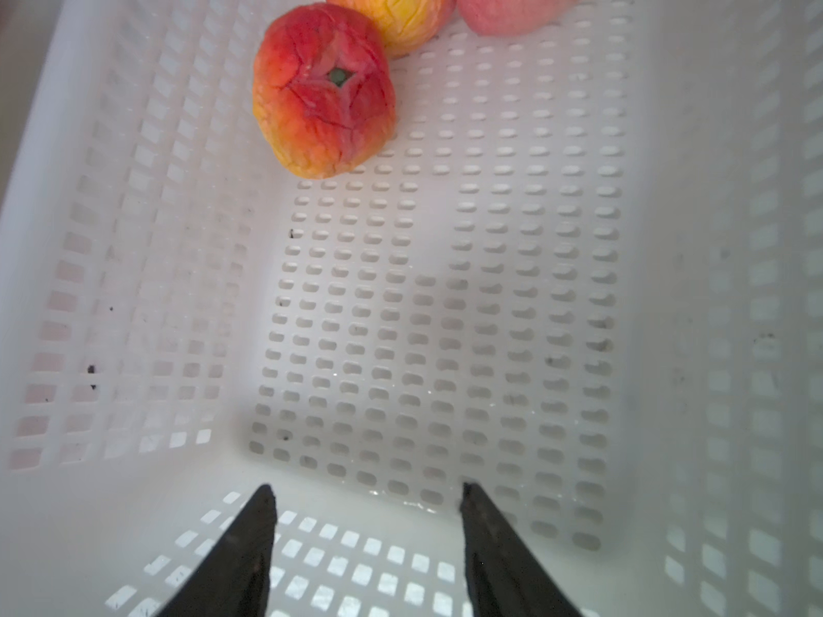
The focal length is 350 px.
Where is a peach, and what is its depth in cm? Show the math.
Position in the image: (324, 91)
Edges: (253, 105), (389, 75)
Apparent span = sqrt((389 - 253)**2 + (105 - 75)**2) = 139 px
Actual span ~ 6.6 cm
Depth = focal length * actual span / apparent span = 350 * 6.6 / 139 = 16.6 cm
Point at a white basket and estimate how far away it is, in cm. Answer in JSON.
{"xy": [543, 309], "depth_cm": 16.0}
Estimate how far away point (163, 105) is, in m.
0.157
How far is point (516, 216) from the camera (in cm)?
17.0
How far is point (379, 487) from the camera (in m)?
0.172
